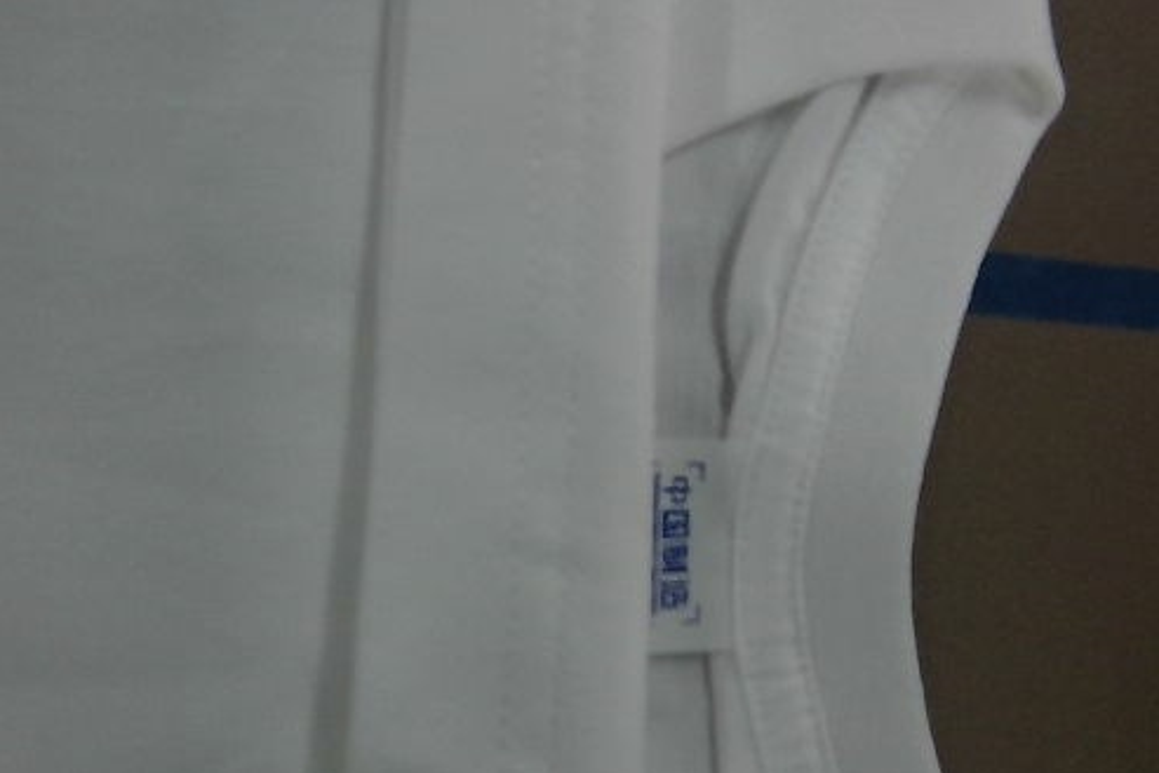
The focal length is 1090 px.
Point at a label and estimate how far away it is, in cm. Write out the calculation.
Position in the image: (689, 492)
Edge pixels: (690, 652), (693, 441)
Size in the image = √((693 - 690)² + (652 - 441)²) = 211 px
True size ≈ 2.9 cm
Depth = focal length · true size / size in the image = 1090 · 2.9 / 211 = 15.0 cm
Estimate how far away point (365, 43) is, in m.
0.14
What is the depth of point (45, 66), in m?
0.14
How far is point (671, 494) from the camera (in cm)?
15.1
